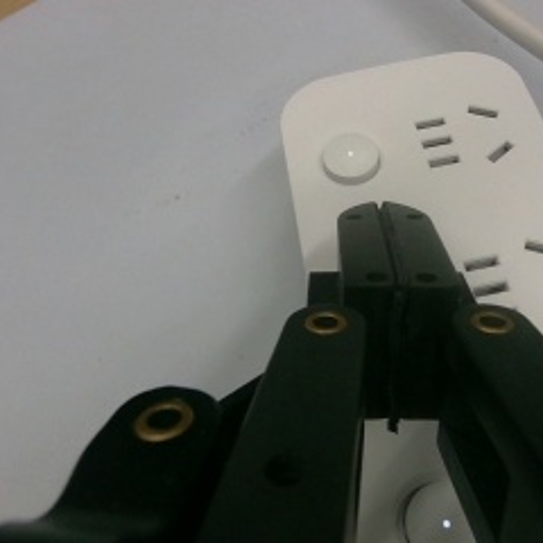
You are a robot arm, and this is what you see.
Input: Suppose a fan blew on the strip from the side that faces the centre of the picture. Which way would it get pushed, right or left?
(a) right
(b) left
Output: a
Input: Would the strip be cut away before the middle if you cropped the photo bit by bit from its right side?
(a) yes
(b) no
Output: a
